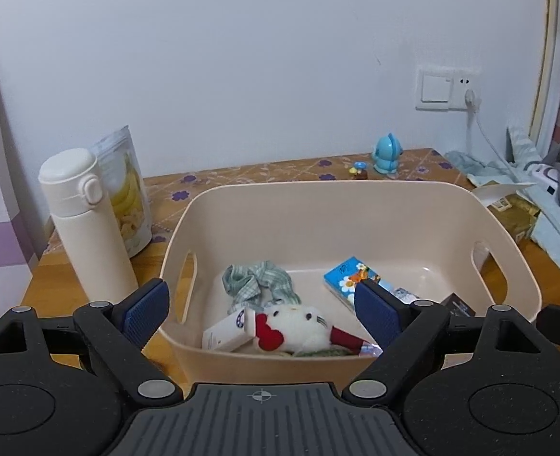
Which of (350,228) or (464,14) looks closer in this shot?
(350,228)

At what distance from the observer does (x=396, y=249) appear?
0.399 metres

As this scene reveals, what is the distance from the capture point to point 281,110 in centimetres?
59.9

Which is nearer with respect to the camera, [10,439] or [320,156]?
[10,439]

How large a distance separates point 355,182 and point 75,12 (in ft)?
1.621

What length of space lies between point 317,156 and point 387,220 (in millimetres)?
317

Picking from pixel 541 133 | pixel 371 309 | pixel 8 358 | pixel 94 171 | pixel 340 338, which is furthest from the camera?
pixel 541 133

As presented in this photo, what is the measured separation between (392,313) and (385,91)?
1.962 ft

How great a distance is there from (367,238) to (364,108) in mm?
335

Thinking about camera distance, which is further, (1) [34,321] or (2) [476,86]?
(2) [476,86]

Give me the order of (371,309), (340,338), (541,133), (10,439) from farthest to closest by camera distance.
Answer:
(541,133), (340,338), (371,309), (10,439)

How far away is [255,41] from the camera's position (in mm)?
520

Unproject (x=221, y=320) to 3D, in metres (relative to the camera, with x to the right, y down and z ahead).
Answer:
(-0.054, 0.087, 0.324)

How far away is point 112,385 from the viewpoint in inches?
2.65

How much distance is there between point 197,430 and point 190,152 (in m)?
0.599

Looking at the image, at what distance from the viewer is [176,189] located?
1.896ft

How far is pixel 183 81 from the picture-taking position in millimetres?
534

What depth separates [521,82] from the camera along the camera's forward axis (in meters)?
0.656

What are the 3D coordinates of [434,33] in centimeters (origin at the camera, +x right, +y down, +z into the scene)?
(29.8, -35.8, 56.2)

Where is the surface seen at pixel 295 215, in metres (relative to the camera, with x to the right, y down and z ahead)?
(0.016, -0.013, 0.373)

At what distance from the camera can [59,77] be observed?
0.474m

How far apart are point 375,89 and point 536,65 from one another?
18.41 inches

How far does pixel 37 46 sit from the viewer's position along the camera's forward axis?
1.418 ft
